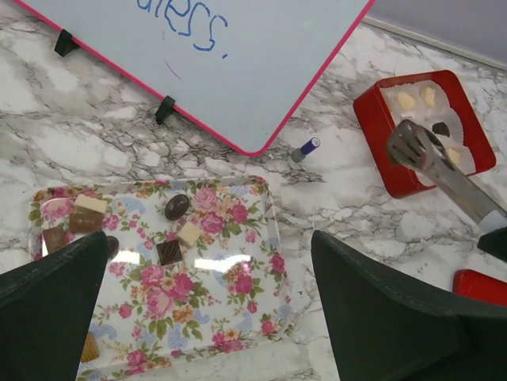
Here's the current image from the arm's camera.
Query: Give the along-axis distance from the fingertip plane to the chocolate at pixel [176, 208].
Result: 17.5 centimetres
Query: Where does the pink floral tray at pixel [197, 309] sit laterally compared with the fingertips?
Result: 2.5 centimetres to the left
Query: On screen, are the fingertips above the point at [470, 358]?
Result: yes
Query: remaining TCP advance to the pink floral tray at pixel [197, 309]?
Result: 7.9 centimetres
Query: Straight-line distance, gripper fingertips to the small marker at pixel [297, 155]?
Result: 37.5 centimetres
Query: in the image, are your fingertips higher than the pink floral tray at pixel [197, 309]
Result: yes
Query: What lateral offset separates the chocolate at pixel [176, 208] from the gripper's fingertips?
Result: 5.1 centimetres to the left
